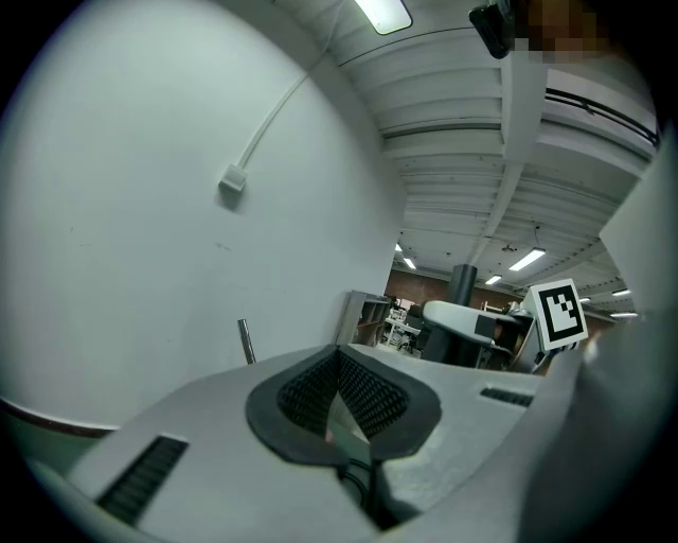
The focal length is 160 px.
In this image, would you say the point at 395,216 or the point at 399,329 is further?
the point at 399,329

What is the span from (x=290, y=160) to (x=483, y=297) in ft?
23.76

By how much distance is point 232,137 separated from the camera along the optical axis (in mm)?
471

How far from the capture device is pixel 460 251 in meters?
3.65

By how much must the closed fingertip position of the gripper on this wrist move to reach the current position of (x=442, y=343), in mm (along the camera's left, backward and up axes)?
(-107, -40, -28)

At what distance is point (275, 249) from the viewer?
77.3cm

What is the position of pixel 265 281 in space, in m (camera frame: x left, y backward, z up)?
(0.366, -0.757, -0.061)

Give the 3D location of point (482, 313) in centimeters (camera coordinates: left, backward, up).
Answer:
(-14.0, -12.1, -4.3)

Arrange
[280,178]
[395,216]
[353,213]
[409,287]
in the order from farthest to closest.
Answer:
[409,287], [395,216], [353,213], [280,178]

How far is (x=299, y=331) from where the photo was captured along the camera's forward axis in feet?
3.31

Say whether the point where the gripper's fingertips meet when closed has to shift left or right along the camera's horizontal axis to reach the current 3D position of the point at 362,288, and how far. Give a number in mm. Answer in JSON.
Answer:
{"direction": "right", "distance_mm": 240}

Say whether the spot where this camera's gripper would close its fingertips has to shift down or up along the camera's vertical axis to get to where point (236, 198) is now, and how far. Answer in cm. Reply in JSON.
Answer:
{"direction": "up", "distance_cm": 34.7}

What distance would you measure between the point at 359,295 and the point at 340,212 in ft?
2.17

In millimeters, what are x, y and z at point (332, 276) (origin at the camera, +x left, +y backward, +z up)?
(48, -1172, -50)

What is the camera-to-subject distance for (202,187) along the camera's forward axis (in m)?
0.45

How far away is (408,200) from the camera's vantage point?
8.084ft

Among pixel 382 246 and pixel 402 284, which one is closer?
pixel 382 246

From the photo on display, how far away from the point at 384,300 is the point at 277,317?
1.33 metres

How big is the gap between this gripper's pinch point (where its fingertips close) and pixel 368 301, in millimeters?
1312

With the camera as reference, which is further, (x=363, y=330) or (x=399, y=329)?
(x=399, y=329)

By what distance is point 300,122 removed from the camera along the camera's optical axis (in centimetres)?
67.8

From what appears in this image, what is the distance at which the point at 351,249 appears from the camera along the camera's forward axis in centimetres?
129.7

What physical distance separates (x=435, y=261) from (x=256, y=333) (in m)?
5.37

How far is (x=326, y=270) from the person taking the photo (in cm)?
111.2

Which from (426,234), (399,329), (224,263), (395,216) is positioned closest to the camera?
(224,263)

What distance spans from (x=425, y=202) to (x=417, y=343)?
2.98 metres

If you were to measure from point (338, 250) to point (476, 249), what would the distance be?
378.9 centimetres
